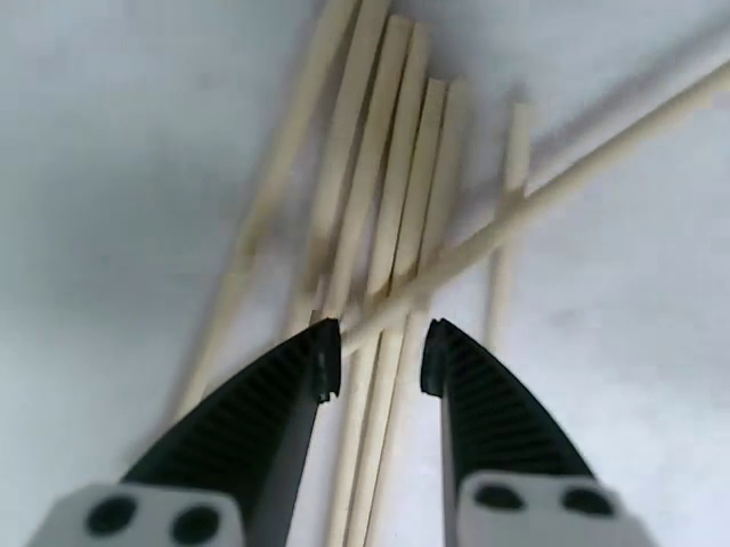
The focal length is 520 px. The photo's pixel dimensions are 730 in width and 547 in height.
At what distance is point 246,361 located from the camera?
154 millimetres

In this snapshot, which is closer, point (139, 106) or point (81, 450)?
point (139, 106)

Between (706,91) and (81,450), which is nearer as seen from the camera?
(706,91)

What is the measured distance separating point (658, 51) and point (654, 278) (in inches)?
2.35

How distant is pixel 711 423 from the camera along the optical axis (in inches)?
6.49

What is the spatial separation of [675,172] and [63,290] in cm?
16.6

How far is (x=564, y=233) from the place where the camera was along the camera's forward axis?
0.140 meters

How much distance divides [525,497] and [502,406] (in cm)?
2.4

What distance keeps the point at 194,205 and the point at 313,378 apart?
0.055 m

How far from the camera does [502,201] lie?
0.137m

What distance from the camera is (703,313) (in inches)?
5.90

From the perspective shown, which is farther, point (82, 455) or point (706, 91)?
point (82, 455)

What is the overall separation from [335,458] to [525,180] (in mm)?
104

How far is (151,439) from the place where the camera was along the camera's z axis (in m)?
0.163

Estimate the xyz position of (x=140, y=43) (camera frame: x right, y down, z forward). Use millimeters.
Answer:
(-50, -51, 120)

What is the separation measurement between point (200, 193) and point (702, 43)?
0.128 meters

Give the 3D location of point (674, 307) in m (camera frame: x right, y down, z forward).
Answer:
(0.090, 0.012, 0.149)

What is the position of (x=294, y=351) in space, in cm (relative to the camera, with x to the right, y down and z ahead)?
(-1.5, 2.0, 12.0)

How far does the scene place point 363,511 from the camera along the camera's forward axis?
0.576ft

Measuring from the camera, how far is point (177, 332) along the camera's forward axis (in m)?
0.149

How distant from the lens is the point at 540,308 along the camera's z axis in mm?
149
